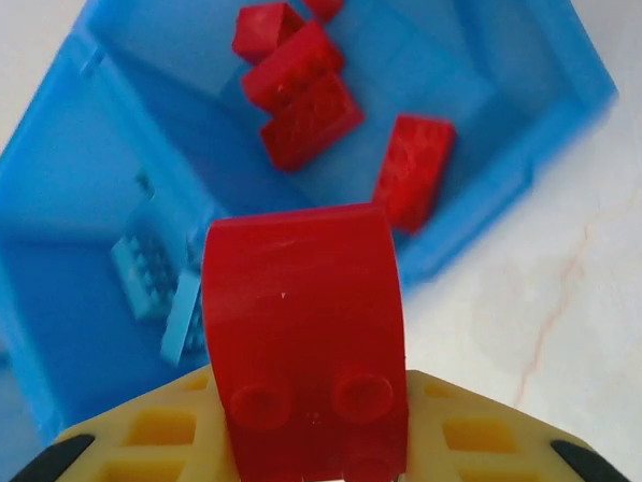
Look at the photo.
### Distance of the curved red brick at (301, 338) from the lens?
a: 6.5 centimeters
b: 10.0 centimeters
a

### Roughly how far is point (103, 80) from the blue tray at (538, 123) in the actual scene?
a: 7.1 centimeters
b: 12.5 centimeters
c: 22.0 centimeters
c

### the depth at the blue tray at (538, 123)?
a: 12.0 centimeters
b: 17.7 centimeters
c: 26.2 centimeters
b

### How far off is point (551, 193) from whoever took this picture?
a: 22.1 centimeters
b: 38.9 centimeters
a

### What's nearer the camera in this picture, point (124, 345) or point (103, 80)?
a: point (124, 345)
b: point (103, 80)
b

